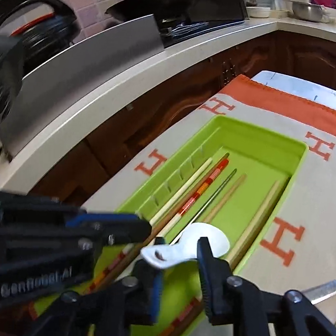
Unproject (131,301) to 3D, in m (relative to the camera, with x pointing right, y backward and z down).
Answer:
(-0.016, -0.068, 0.054)

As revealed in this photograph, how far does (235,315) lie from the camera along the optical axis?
0.191 feet

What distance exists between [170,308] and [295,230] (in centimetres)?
14.0

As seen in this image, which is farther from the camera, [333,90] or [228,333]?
[333,90]

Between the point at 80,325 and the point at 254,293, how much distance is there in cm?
7.3

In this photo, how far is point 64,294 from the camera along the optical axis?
0.202 ft

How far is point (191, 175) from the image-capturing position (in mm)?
234

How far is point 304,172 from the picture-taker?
198 millimetres

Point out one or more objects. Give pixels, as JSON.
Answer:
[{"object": "white ceramic spoon", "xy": [209, 237]}]

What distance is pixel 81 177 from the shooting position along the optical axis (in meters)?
0.320

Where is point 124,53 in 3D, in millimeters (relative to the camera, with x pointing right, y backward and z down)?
(-83, -323, -215)

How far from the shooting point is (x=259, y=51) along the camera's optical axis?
0.567 metres

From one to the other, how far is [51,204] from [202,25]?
0.706 meters

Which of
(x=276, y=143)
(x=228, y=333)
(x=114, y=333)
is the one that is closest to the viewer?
(x=114, y=333)

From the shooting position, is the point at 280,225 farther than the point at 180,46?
No

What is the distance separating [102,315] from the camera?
5.4 centimetres

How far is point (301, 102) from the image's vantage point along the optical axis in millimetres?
292

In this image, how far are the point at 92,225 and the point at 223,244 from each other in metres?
0.105
